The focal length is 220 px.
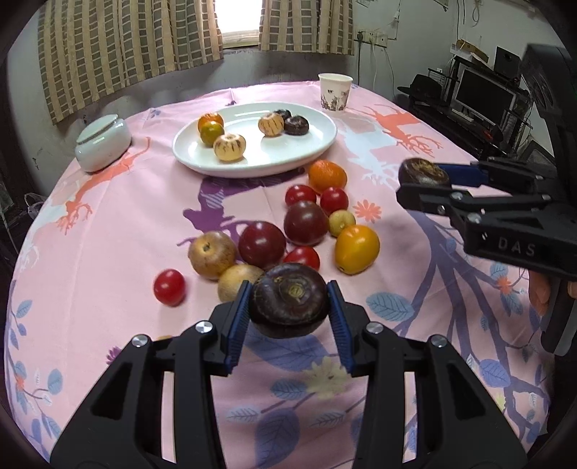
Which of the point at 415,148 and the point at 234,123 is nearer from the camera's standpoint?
the point at 415,148

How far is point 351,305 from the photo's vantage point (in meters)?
0.092

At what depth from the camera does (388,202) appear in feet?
0.804

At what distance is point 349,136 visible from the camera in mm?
352

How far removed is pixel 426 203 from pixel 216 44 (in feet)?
3.395

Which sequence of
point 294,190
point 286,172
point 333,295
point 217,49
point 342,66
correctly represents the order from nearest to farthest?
1. point 333,295
2. point 294,190
3. point 286,172
4. point 217,49
5. point 342,66

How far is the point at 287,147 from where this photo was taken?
12.46 inches

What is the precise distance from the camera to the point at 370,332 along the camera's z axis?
0.071 m

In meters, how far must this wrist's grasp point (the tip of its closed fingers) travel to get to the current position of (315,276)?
0.027

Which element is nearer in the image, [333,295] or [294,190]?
[333,295]

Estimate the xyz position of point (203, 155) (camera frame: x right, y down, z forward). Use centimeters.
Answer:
(-12.7, -11.0, 30.3)

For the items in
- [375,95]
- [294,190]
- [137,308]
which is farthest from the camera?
[375,95]

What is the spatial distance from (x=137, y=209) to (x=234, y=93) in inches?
16.98

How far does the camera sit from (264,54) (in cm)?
80.2

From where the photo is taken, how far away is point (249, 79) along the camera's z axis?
88.1 cm

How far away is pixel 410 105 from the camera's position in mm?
1032

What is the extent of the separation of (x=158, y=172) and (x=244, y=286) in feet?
0.911

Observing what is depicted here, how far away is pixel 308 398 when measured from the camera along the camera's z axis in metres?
0.118

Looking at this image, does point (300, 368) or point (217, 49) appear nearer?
point (300, 368)

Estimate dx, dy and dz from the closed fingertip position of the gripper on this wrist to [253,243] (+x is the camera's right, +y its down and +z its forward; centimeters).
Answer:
(-2.7, -2.3, 4.0)

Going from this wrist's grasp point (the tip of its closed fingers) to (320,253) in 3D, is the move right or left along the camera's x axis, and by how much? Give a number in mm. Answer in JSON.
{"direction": "right", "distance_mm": 30}

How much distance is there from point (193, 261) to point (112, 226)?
0.158 meters

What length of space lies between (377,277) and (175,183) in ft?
0.880

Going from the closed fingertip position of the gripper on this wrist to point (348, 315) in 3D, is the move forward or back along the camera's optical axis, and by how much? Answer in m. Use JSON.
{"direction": "back", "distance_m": 0.046}

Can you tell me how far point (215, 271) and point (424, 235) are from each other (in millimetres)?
216

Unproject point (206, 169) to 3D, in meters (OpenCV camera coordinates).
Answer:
(-0.094, -0.068, 0.237)

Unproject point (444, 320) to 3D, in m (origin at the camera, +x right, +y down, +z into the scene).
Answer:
(0.138, 0.081, 0.148)
